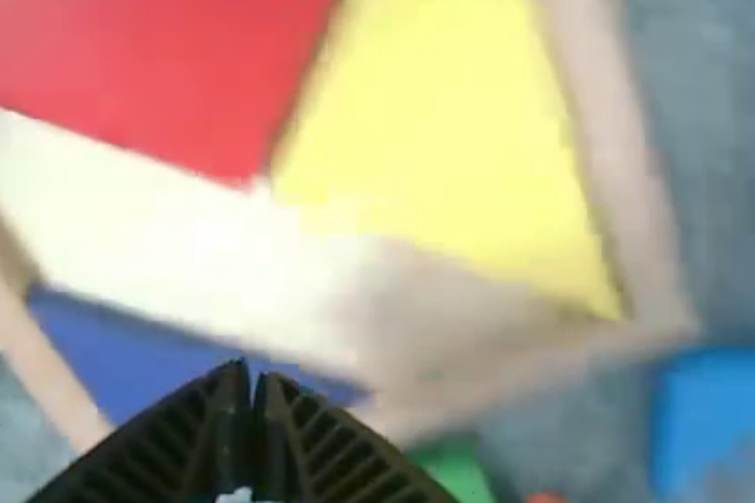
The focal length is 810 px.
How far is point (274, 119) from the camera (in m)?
0.141
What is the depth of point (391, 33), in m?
0.136
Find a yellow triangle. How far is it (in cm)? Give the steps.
Position in the image: (429, 137)
Opposite edges: (286, 135), (550, 66)
Size in pixels = √((550 − 286)² + (135 − 66)²) = 273 px
Actual size ≈ 4.7 cm
Distance from the camera = focal length × actual size / size in pixels = 810 × 4.7 / 273 = 13.9 cm
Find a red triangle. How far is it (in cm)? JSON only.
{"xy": [152, 27], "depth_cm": 13.3}
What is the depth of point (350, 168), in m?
0.147
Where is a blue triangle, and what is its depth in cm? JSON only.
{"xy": [721, 397], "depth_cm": 16.6}
